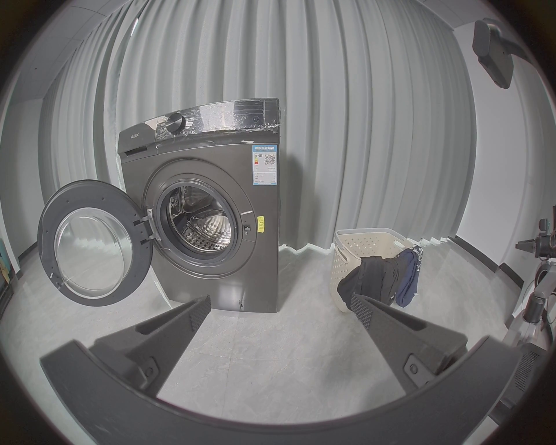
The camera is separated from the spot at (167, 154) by 0.371m.
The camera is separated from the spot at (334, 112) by 0.784m.
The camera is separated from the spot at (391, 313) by 0.062m.
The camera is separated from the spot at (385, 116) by 0.770m.
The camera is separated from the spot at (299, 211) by 1.022m.
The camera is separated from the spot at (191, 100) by 0.742m.
